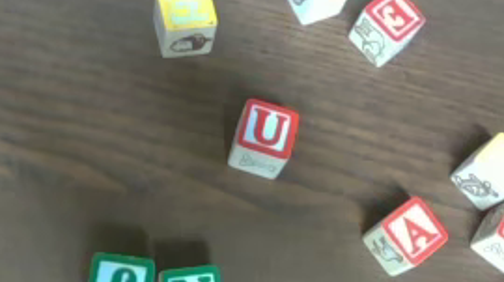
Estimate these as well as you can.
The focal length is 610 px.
Ranking the objects by how close they appear to the image's bottom edge, closest first, does the red-lettered cube at (409, 236) rank above the skewed yellow cube at (185, 12)?
(A) no (B) yes
Answer: B
If the camera image were flipped horizontally, on which side of the red-lettered cube at (409, 236) would the skewed yellow cube at (185, 12) appear, right or left?
(A) right (B) left
Answer: A
